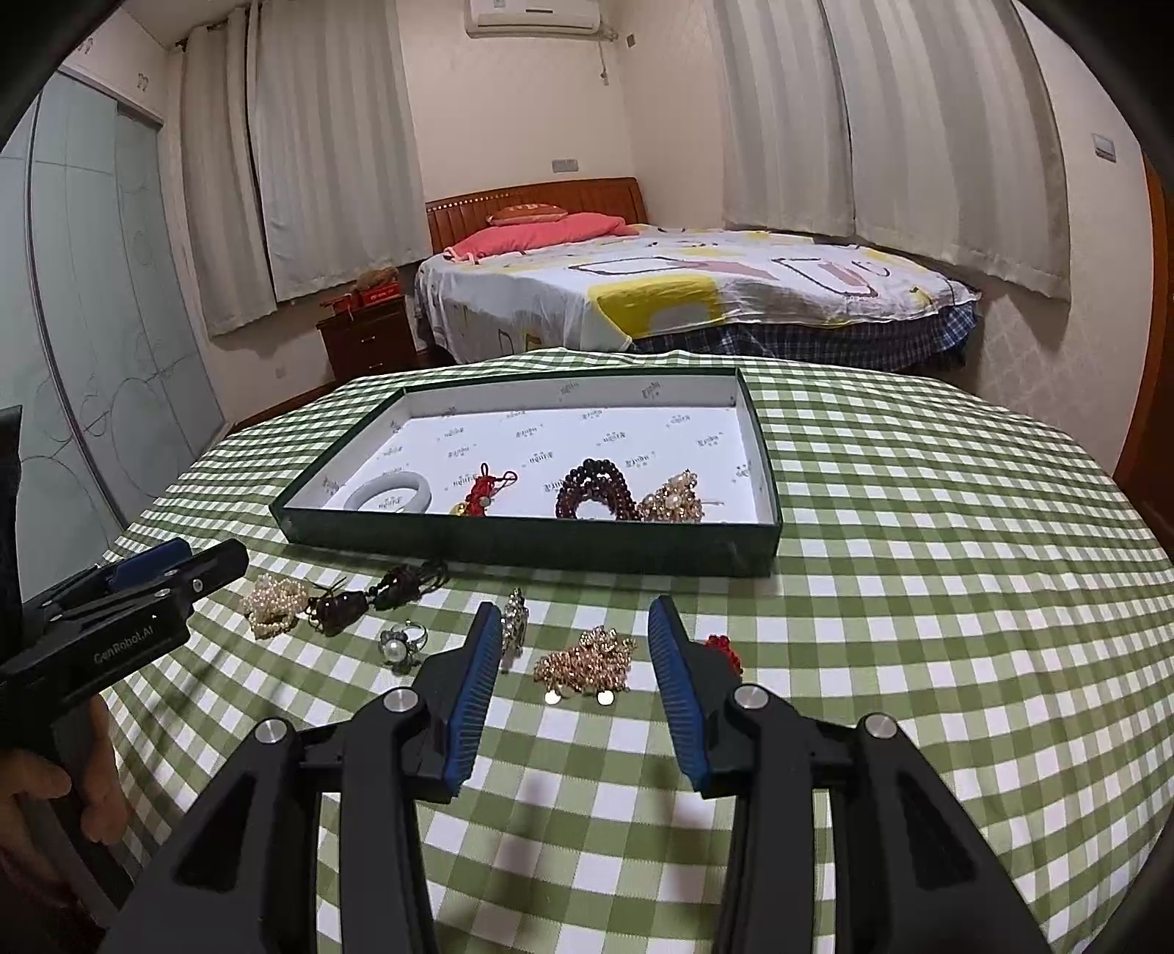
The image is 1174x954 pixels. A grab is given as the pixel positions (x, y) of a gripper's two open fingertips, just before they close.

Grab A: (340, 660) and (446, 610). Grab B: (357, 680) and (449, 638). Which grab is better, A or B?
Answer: B

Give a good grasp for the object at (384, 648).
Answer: [[359, 677], [444, 633]]

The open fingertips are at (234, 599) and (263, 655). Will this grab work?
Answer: No

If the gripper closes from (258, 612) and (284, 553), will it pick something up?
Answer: No

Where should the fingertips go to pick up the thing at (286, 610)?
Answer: [[262, 642], [286, 577]]

